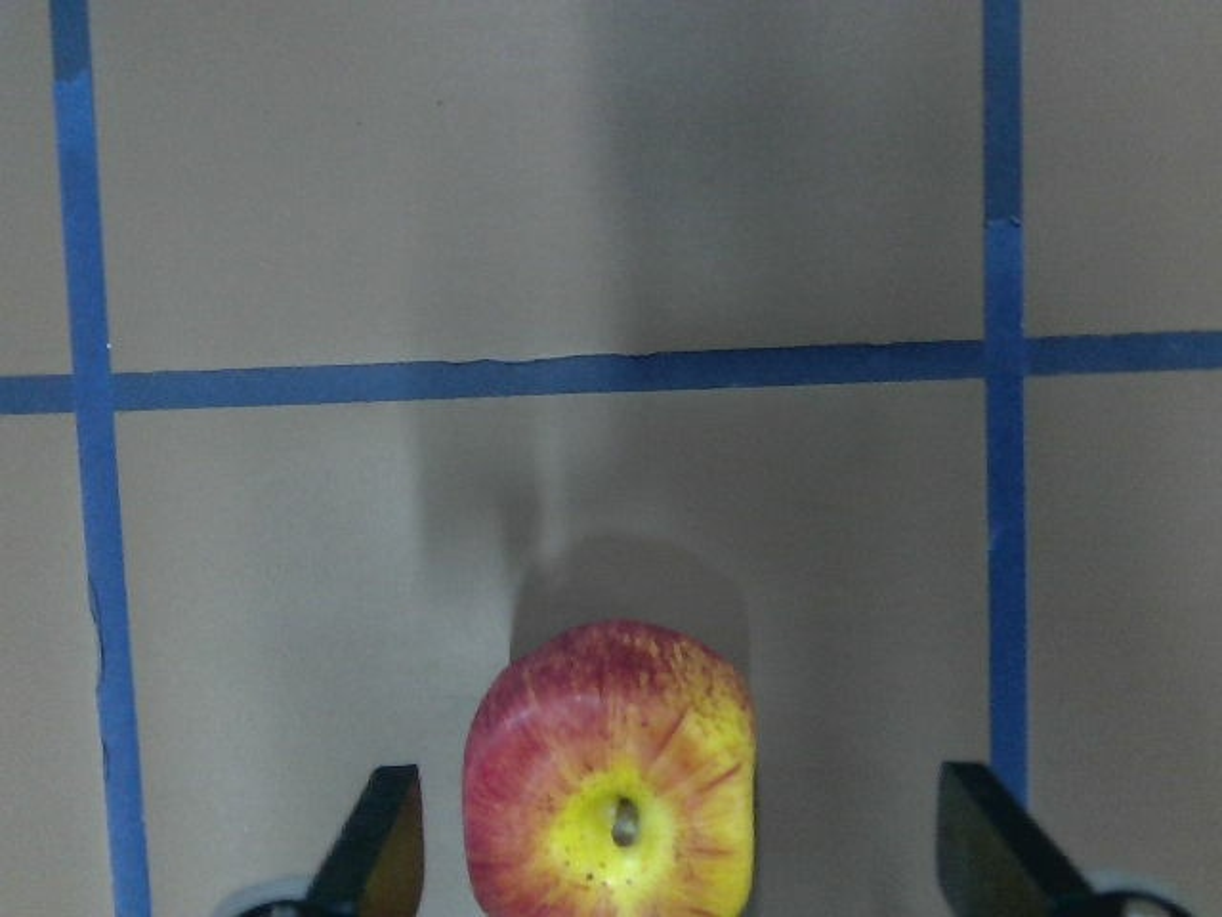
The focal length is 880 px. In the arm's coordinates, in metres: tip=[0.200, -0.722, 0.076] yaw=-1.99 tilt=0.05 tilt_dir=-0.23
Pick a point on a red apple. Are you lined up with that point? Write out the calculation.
Red apple: pixel (608, 765)
Going straight down, the gripper lands at: (678, 743)
Error right in the picture ≈ -0.014 m
Error up in the picture ≈ -0.005 m
Picture right, in the arm's axes = (cos(yaw), sin(yaw)) = (cos(-1.99), sin(-1.99)) = (-0.407, -0.913)
Picture up, in the arm's axes = (-sin(yaw), cos(yaw)) = (0.913, -0.407)
Move = error right × picture right + error up × picture up = -0.014 × (-0.407, -0.913) + (-0.005) × (0.913, -0.407) = (0.001, 0.015) m
Target = tip + move = (0.200, -0.722) + (0.001, 0.015) = (0.201, -0.707) m
Distance to move = √(0.001² + 0.015²) = 0.015 m
Lined up (within 0.02 m)? 0.015 < 0.02, so yes
